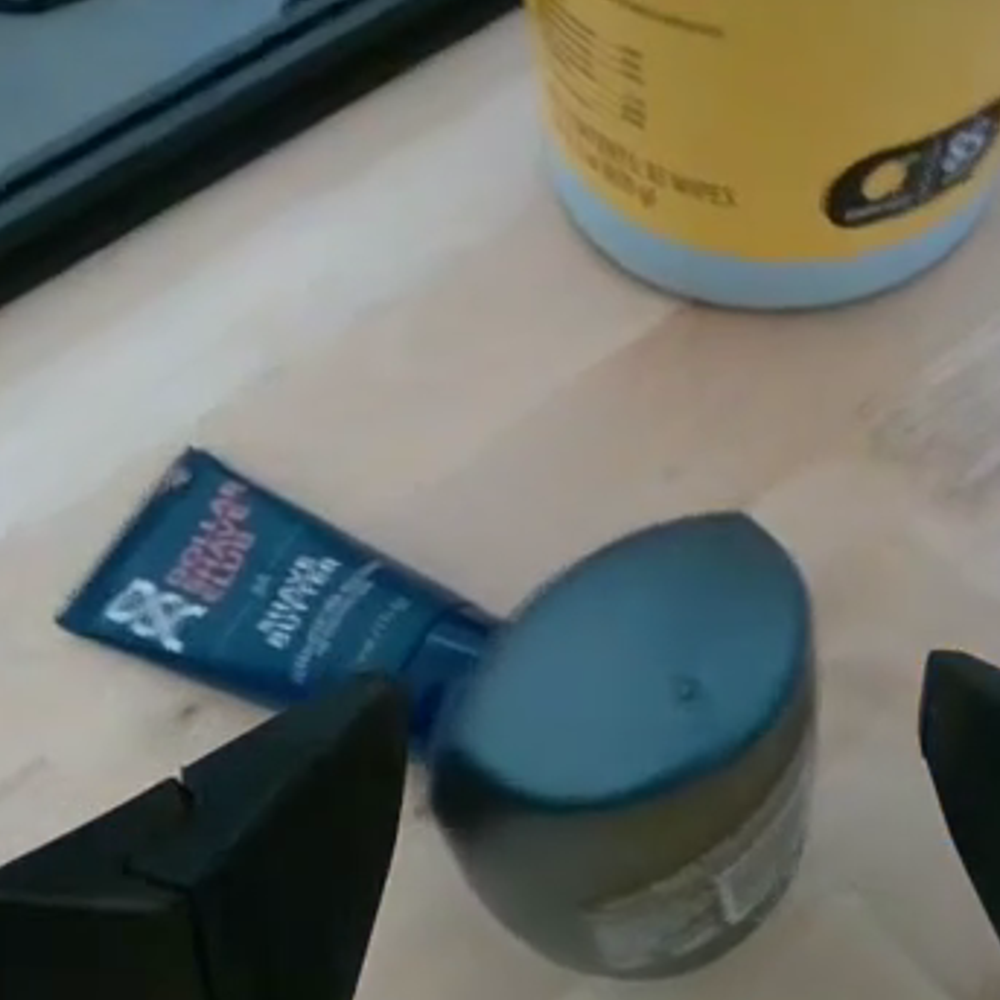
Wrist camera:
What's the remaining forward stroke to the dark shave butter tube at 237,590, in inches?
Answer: Roughly 2.4 in
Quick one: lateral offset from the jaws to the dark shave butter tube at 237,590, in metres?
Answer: 0.072 m left
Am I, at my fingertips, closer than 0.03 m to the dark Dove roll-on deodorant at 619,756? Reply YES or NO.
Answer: YES
